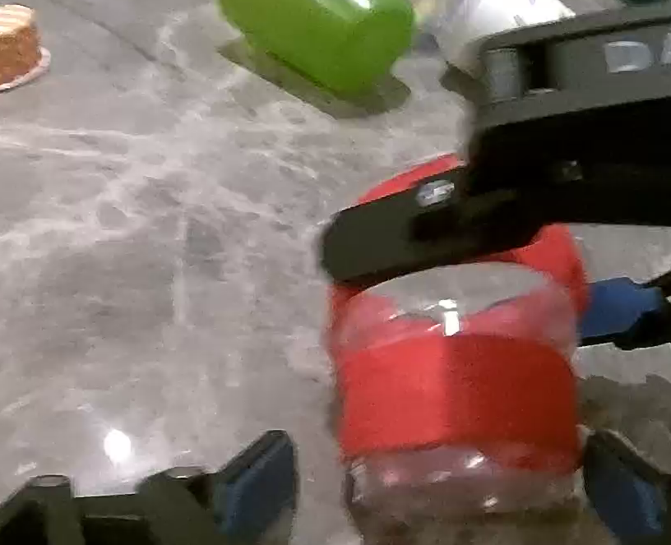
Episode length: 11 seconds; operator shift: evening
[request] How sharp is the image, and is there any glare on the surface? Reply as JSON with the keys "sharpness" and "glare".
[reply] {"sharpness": "blurry", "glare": true}
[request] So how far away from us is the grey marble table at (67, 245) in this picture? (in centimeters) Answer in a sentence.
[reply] The distance between the lens and the grey marble table at (67, 245) is 20.2 cm.
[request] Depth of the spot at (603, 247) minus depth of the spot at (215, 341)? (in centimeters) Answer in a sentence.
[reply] Seen from the camera, the spot at (603, 247) lies further off than the spot at (215, 341) by about 6.1 cm.
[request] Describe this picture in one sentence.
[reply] Black robotic gripper parts surround a clear container with a red band on a grey marbled surface, with a green object and a white object lying behind it.
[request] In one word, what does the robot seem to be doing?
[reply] Grasping
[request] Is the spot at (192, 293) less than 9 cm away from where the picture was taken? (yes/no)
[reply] no
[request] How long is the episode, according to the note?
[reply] 11 seconds
